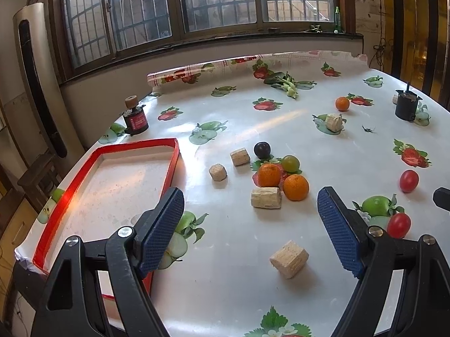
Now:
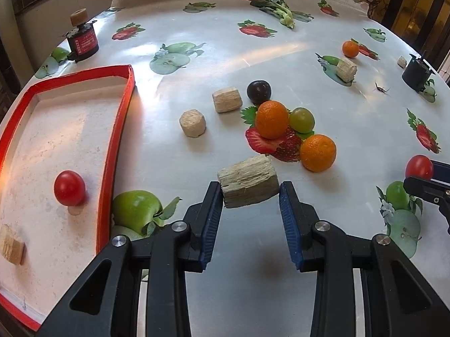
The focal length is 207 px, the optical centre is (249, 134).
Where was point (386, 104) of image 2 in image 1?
[372, 140]
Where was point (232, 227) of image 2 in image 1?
[239, 229]
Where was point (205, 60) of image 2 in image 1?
[227, 133]
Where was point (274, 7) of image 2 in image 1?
[281, 82]
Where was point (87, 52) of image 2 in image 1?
[139, 128]
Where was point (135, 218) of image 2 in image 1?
[178, 226]
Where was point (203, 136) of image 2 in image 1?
[225, 180]
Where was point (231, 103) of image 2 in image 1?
[241, 158]
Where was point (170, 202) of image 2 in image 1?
[201, 216]
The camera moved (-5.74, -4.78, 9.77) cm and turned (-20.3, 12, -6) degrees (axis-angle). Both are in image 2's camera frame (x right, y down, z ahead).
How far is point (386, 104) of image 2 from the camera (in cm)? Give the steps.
In image 1: (372, 140)
Lens distortion: too large to triangulate
Depth ≈ 28.1 cm
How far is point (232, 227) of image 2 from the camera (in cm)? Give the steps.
In image 1: (239, 229)
Lens distortion: too large to triangulate
Depth ≈ 14.9 cm
